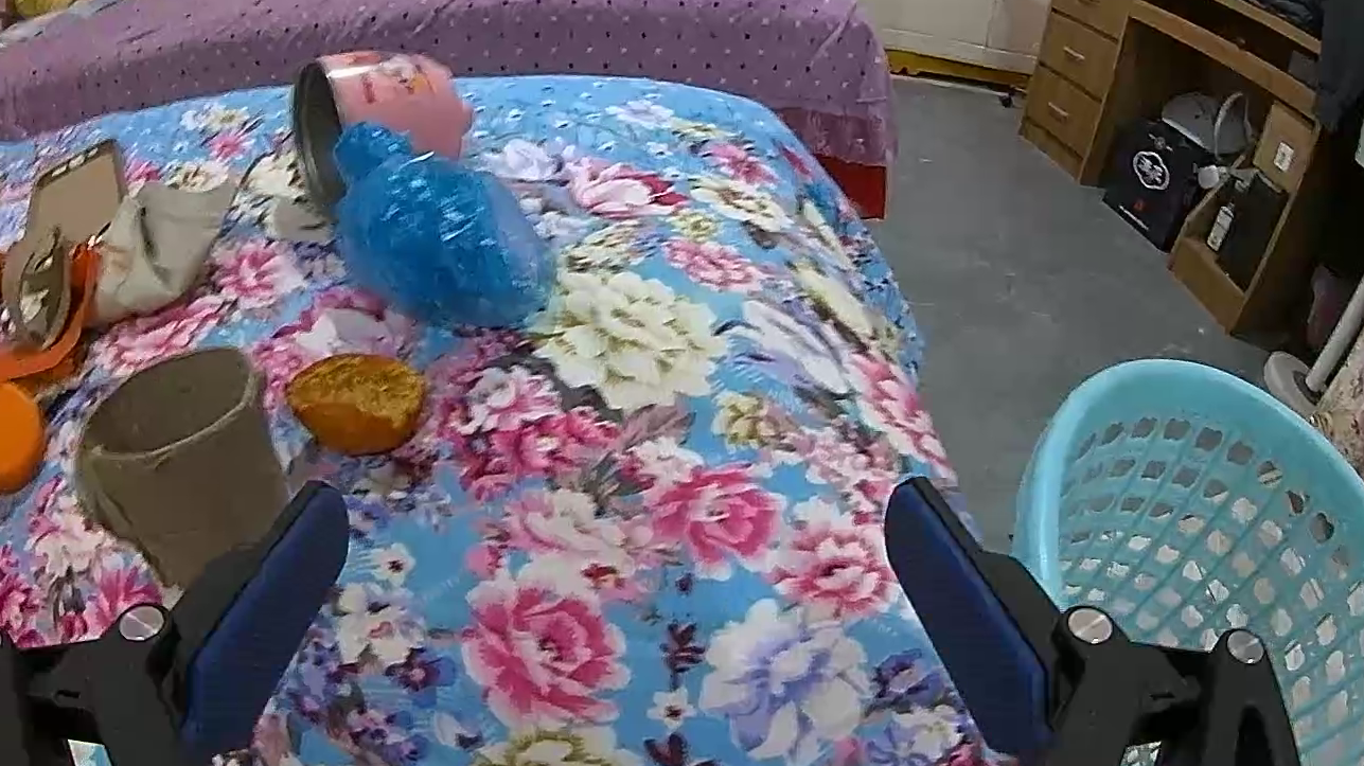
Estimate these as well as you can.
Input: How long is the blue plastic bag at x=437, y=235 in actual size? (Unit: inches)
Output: Best guess, 3 in.
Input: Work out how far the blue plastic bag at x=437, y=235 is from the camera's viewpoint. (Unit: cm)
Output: Around 20 cm.
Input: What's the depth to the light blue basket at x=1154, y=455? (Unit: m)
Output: Approximately 0.22 m.
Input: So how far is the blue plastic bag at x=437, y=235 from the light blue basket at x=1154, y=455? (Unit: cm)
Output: 32 cm
